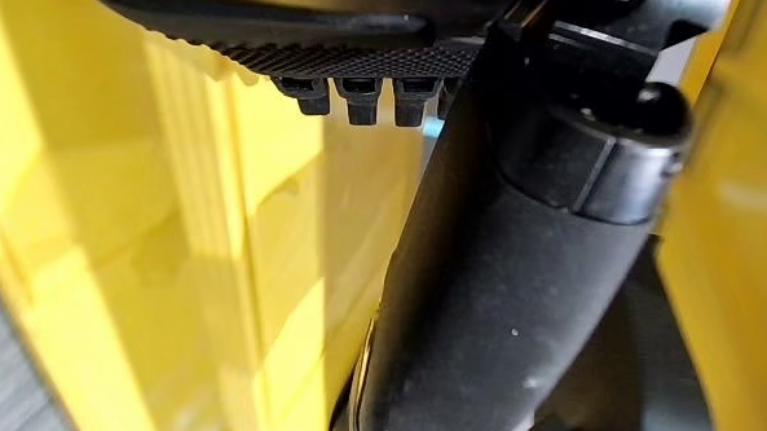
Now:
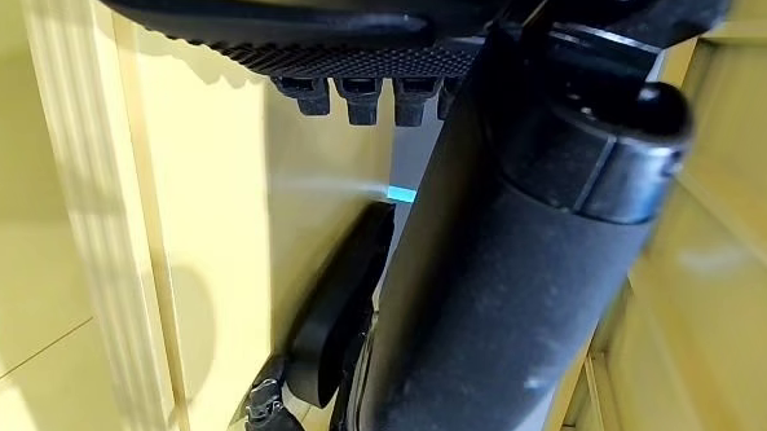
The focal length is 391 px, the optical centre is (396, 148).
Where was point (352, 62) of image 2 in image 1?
on the gripper
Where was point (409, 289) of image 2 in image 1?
on the gripper
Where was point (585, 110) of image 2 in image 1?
on the gripper
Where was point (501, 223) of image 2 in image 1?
on the gripper
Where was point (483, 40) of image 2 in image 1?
on the gripper
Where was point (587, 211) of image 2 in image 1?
on the gripper
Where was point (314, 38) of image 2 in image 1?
on the gripper
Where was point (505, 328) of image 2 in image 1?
on the gripper
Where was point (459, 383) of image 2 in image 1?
on the gripper
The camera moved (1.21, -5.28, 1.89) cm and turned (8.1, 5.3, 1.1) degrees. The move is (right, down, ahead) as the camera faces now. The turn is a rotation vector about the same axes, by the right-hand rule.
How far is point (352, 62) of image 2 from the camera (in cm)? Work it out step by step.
Same point in image 1: it moves with the camera, so can't triangulate
Estimated depth ≈ 9.1 cm
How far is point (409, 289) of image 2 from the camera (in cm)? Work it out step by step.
Same point in image 1: it moves with the camera, so can't triangulate
Estimated depth ≈ 8.8 cm
